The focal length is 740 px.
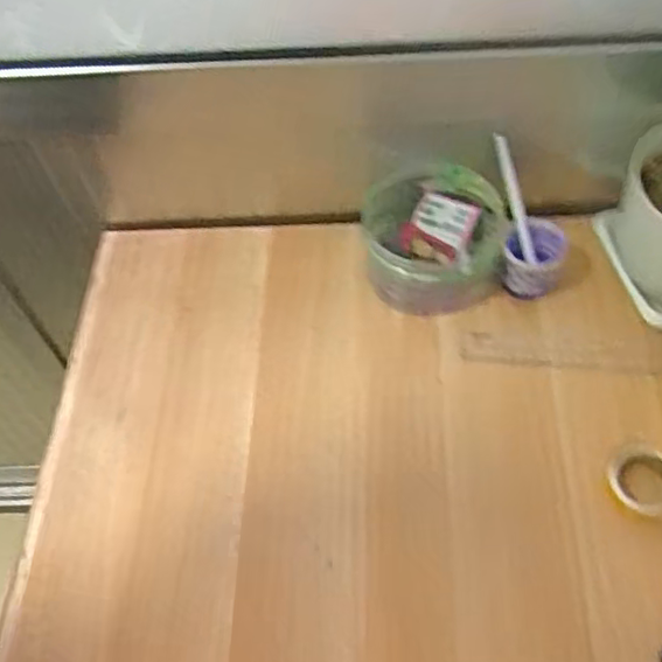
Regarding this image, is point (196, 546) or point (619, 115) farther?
point (619, 115)

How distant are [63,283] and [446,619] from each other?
19.54 inches

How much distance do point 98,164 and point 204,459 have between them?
27.7 centimetres

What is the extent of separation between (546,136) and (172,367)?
0.378 metres

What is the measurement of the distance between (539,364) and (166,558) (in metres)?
0.325

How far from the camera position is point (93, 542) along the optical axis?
1.812 ft

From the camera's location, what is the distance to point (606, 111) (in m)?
0.610

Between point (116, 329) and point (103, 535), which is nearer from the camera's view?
point (103, 535)

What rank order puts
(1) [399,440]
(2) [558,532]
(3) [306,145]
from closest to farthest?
(2) [558,532] → (1) [399,440] → (3) [306,145]

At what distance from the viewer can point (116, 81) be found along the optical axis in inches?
22.70

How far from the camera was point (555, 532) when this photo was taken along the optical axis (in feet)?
1.685

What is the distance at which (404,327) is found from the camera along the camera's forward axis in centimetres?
63.0

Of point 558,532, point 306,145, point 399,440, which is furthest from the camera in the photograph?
point 306,145

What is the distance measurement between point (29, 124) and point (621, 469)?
538 mm

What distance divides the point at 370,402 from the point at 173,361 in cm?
17.5

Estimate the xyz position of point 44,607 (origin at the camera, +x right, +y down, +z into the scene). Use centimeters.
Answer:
(-19.9, 19.3, 53.0)

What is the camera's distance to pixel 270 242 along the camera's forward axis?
27.58 inches

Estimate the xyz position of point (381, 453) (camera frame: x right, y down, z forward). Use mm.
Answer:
(38, 93, 567)

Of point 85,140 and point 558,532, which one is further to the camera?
point 85,140

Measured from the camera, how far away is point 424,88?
23.33 inches

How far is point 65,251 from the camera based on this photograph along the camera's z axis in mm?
730

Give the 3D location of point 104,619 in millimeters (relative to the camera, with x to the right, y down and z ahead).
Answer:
(-156, 199, 524)

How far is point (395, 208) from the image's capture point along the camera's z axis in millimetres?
676
